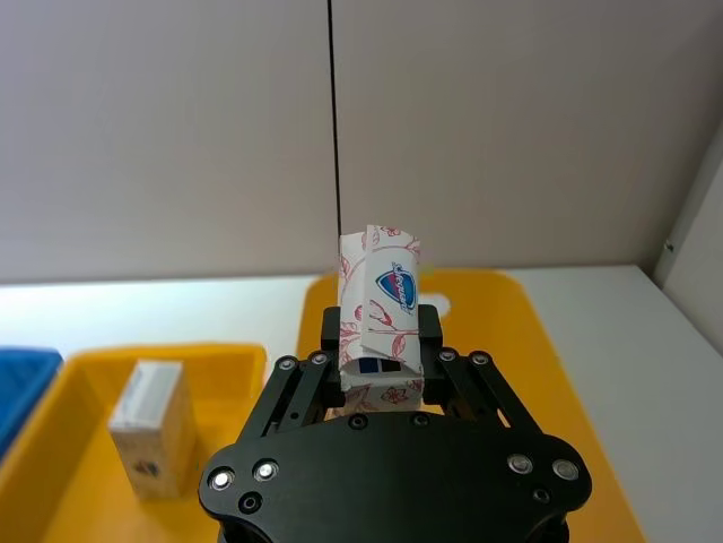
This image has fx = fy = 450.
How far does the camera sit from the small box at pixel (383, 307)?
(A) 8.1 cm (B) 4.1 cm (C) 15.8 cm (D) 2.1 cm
(C) 15.8 cm
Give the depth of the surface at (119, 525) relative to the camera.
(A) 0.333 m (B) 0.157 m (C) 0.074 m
(A) 0.333 m
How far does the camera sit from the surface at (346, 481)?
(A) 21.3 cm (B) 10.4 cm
(B) 10.4 cm
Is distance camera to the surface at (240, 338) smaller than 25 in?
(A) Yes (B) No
(A) Yes
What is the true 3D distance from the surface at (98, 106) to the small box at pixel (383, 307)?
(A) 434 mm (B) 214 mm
(A) 434 mm
